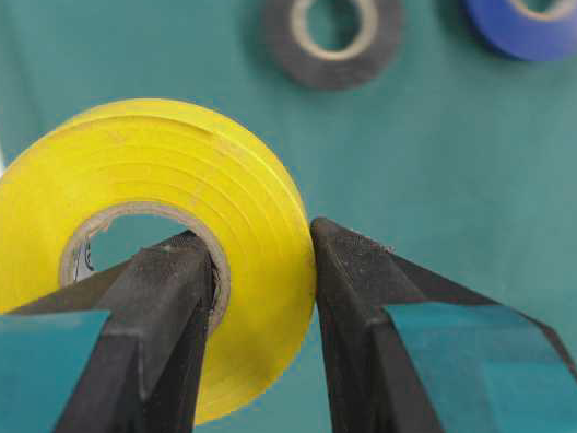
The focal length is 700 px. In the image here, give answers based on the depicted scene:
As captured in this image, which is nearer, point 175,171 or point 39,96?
point 175,171

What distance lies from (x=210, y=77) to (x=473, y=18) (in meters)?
0.131

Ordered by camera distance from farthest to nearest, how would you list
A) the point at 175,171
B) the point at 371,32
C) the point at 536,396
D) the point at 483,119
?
the point at 483,119 > the point at 371,32 > the point at 175,171 > the point at 536,396

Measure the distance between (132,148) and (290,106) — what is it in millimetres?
231

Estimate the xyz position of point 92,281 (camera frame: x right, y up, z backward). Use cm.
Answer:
(-3.1, -1.0, -11.0)

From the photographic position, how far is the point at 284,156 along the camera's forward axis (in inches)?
14.11

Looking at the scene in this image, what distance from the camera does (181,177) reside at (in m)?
0.132

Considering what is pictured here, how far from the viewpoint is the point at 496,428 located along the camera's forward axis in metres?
0.069

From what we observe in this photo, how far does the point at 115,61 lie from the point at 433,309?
0.290 meters

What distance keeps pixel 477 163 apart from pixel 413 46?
6.9 centimetres

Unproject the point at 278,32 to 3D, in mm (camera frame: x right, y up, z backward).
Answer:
(-5, 88, -331)

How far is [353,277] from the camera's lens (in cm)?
11.0

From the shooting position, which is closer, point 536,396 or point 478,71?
point 536,396

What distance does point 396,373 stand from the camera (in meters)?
0.079

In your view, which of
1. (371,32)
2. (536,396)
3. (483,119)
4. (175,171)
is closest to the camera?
(536,396)

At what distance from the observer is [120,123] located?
0.418ft

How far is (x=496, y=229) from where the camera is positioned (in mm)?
372

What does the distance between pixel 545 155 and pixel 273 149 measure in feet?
0.464

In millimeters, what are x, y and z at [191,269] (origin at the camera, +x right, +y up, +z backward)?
(-17, -9, -120)

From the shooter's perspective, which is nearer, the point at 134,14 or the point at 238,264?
the point at 238,264

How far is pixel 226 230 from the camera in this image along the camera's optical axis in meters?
0.137

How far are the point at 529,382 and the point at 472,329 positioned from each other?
13mm

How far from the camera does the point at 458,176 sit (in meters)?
0.366
